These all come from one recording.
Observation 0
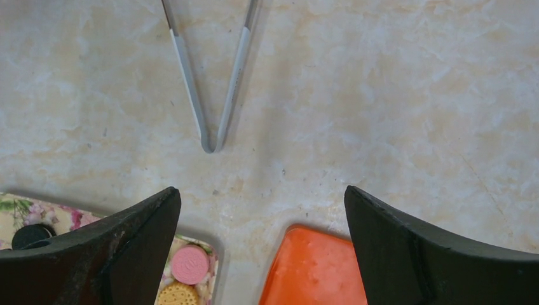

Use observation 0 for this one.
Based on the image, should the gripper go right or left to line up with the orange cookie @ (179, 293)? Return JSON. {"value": "left"}
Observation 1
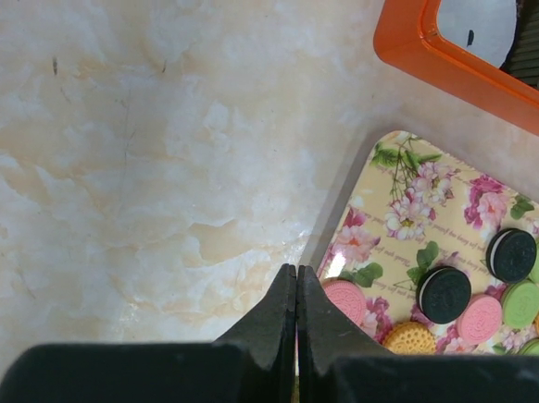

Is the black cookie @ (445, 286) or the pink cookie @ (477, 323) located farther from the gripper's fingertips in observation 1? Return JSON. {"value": "pink cookie"}
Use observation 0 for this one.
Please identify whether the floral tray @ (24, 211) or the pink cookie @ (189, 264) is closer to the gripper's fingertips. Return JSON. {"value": "pink cookie"}
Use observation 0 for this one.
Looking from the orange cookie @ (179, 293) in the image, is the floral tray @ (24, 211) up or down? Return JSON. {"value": "up"}
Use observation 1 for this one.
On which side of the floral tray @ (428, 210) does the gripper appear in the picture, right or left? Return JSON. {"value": "left"}
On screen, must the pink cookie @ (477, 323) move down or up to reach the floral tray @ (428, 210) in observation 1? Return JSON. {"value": "up"}
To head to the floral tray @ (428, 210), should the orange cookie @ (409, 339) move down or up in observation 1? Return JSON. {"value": "up"}
